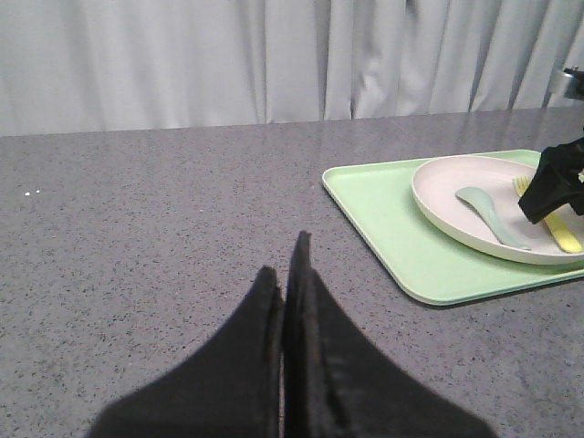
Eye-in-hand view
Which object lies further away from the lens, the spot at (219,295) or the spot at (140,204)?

The spot at (140,204)

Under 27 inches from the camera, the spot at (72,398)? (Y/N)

Y

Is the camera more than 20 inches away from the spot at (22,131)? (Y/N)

Y

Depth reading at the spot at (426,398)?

Approx. 2.6 inches

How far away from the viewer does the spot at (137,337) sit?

Approx. 14.4 inches

